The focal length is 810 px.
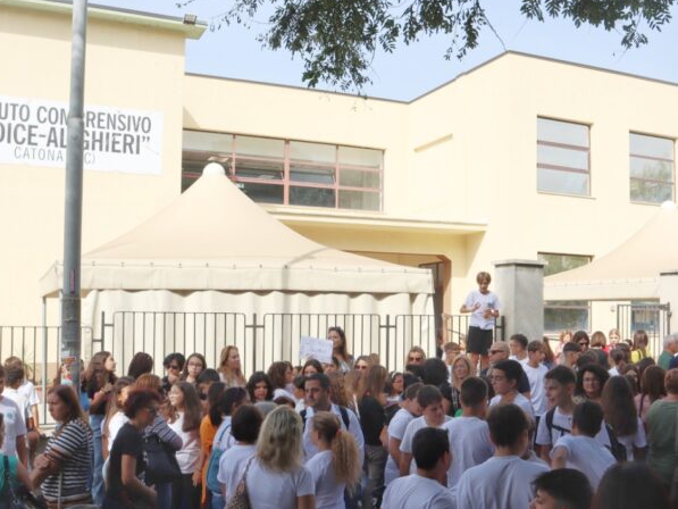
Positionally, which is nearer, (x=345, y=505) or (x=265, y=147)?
(x=345, y=505)

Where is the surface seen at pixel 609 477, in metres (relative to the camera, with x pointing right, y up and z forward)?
(0.80, -0.66, 2.34)

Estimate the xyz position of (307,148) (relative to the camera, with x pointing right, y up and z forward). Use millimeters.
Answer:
(-878, 2958, 23102)

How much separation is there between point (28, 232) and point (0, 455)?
1462 centimetres

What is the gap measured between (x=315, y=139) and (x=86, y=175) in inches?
258

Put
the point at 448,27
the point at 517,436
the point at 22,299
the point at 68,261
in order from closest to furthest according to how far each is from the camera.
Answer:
1. the point at 517,436
2. the point at 448,27
3. the point at 68,261
4. the point at 22,299

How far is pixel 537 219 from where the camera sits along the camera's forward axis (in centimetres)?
2194

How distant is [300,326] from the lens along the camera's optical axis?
1248 cm

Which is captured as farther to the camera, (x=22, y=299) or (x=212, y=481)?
(x=22, y=299)

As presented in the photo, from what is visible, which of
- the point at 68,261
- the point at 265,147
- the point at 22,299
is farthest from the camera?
the point at 265,147

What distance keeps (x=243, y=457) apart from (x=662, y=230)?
15.3 metres

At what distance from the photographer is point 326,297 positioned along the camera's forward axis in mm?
13048

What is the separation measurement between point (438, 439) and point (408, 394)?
8.12 feet

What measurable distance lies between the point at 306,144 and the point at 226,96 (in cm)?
258

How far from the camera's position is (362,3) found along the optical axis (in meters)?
6.66

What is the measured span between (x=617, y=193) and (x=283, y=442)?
68.0 feet

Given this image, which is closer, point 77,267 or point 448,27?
point 448,27

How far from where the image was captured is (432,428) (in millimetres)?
3938

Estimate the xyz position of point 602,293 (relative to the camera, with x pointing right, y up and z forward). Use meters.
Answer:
(5.20, -0.77, 15.84)

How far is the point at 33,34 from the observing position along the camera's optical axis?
61.9 feet

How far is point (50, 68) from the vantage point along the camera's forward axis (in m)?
19.0

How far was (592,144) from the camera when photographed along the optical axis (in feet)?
75.0

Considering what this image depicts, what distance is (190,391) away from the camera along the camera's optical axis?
7005 mm
